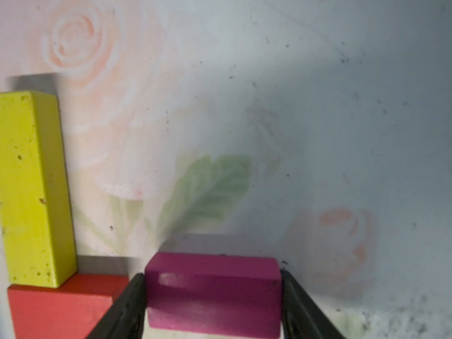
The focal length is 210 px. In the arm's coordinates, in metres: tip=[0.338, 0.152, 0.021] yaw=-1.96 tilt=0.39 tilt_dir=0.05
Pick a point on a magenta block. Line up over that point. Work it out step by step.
Magenta block: pixel (213, 293)
Where the gripper would land: (205, 277)
Error right in the image ≈ 0.005 m
Error up in the image ≈ -0.001 m
Image right, in the arm's axes = (cos(yaw), sin(yaw)) = (cos(-1.96), sin(-1.96)) = (-0.379, -0.925)
Image up, in the arm's axes = (-sin(yaw), cos(yaw)) = (0.925, -0.379)
Move = error right × image right + error up × image up = 0.005 × (-0.379, -0.925) + (-0.001) × (0.925, -0.379) = (-0.003, -0.004) m
New position = tip + move = (0.338, 0.152) + (-0.003, -0.004) = (0.335, 0.148) m
Distance to move = √((-0.003)² + (-0.004)²) = 0.005 m
Already lined up (within 0.02 m)? 0.005 < 0.02, so yes
